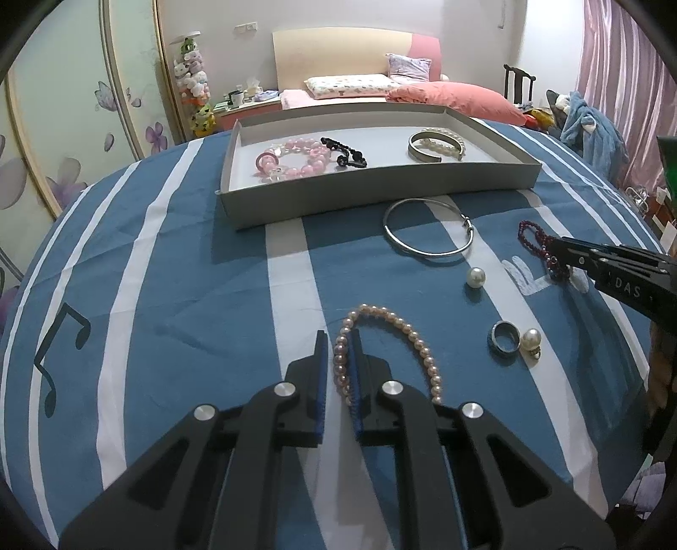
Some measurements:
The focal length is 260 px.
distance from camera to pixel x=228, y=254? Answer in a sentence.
That's 170 millimeters.

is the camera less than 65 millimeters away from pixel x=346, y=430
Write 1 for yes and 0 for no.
0

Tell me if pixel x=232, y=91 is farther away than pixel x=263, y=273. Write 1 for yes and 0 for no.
1

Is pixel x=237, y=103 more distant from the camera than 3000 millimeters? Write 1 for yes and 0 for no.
0

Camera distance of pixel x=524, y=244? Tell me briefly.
Somewhere near 174 millimeters.

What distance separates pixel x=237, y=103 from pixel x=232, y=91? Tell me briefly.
Just about 283 millimeters.

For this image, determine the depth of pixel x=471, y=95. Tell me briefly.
982 millimeters from the camera.

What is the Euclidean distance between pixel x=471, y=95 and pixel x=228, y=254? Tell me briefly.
1456 millimeters

